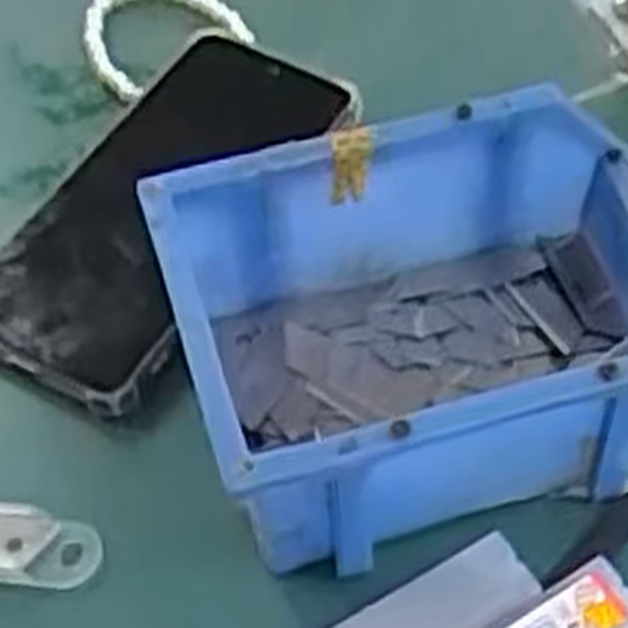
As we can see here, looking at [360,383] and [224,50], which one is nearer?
[360,383]

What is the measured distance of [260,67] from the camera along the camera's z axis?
0.540m

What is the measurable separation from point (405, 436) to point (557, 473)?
78 mm

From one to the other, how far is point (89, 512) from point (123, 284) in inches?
3.13

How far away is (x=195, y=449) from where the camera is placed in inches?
17.98

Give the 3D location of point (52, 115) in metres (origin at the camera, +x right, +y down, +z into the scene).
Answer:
(-0.106, -0.081, 0.562)

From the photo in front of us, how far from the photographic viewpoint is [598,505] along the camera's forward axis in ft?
1.423

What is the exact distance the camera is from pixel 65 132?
560mm

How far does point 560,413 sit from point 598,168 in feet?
0.404

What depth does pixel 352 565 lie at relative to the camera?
1.384 ft

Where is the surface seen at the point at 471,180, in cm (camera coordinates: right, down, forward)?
(5.4, -4.6, 46.0)

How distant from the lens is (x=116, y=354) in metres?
0.464

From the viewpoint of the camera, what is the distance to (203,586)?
42.8 cm

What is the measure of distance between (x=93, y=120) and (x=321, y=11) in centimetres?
14.2

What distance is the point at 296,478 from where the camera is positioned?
36.9 centimetres

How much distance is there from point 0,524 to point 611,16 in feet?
1.059

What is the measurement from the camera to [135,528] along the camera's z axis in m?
0.443

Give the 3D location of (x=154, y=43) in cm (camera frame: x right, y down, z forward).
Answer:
(-6.4, -10.9, 55.6)

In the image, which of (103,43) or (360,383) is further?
(103,43)

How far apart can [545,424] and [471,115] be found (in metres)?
0.109
